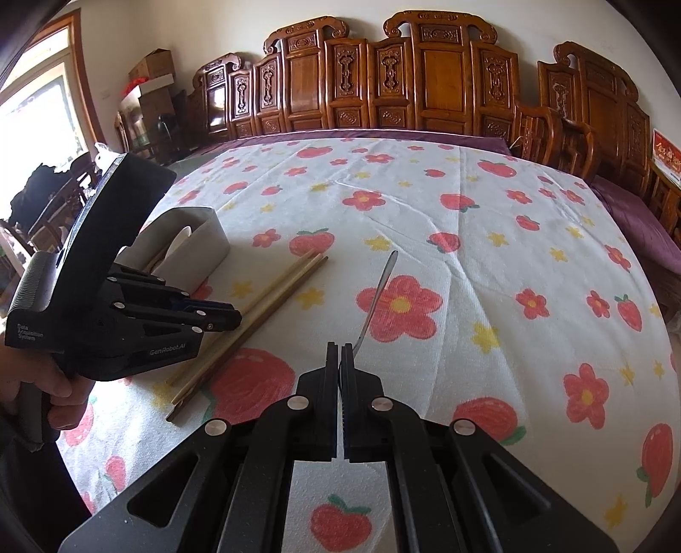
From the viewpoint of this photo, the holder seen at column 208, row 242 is 25.5 centimetres away.
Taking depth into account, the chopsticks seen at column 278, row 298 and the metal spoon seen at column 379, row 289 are 8.7 centimetres apart.
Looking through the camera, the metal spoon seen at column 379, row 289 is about 22.3 centimetres away.
